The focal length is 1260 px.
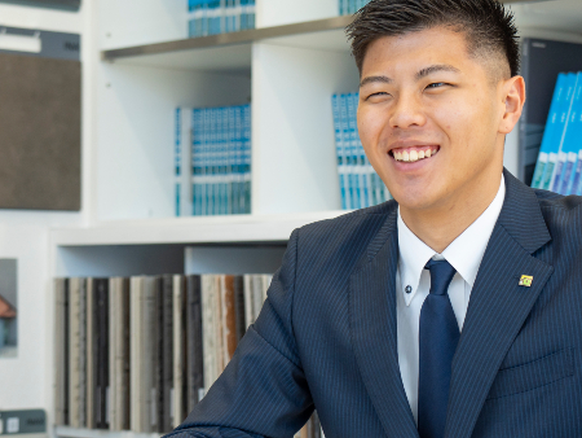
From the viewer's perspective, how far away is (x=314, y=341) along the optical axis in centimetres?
185

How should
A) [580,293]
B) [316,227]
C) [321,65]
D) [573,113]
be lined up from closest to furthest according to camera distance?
[580,293] < [316,227] < [573,113] < [321,65]

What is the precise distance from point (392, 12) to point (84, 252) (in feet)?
6.14

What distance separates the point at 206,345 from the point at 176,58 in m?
0.83

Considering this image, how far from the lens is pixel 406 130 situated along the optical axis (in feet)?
6.21

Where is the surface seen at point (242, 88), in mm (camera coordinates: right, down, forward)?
(-146, -393, 3828)

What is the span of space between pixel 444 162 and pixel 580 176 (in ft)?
2.89

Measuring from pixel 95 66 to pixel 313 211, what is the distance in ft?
2.75

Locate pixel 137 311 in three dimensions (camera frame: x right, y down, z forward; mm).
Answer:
(-403, 243, 3323)

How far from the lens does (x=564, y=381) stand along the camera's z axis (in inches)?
66.2

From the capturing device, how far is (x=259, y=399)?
1831 millimetres

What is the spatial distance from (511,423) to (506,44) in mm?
623

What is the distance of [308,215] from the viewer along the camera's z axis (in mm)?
2975

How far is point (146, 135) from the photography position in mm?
3623

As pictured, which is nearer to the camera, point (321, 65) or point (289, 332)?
point (289, 332)

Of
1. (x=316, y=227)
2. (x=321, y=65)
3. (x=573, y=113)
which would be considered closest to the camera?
(x=316, y=227)

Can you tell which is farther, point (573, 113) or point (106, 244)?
point (106, 244)

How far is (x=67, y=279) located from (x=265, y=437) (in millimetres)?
1748

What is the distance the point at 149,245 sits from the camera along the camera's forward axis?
3.75 metres

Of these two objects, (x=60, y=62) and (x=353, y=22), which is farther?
(x=60, y=62)

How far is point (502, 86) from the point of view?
1.98 meters

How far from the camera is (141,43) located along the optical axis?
3.59 meters

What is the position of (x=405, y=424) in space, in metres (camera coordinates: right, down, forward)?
(0.15, 0.28, 1.70)
